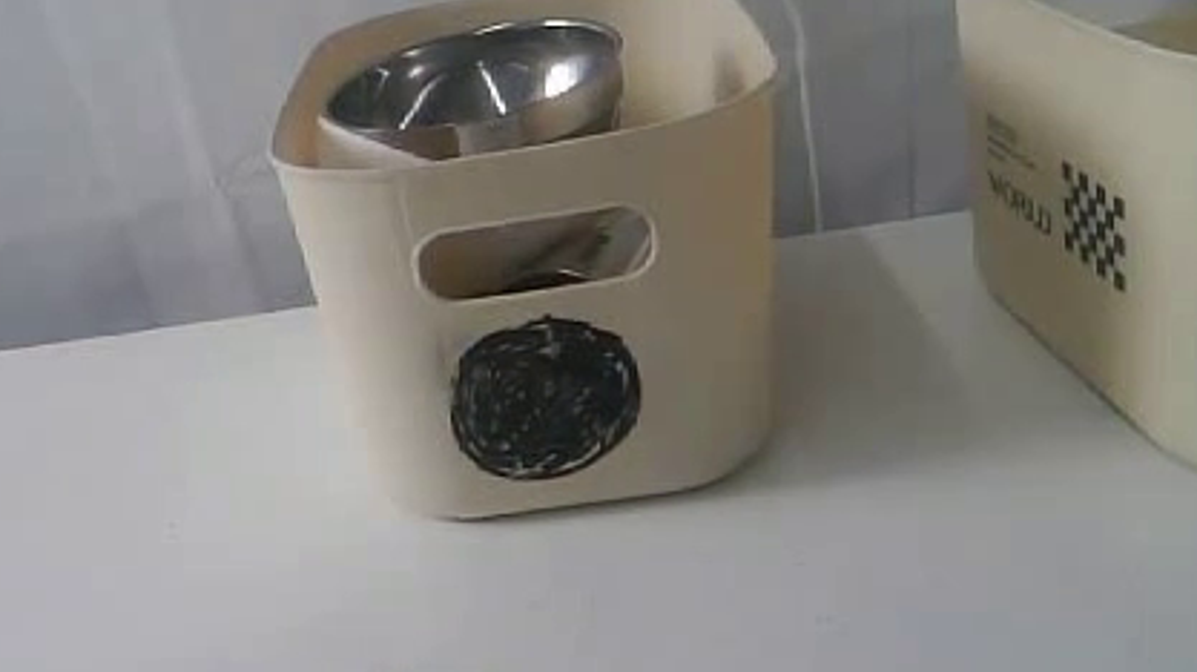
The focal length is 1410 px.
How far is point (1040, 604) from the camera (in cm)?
42.7
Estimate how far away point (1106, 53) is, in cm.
44.3
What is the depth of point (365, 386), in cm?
50.6
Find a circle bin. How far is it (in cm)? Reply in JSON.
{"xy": [601, 389], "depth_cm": 48.5}
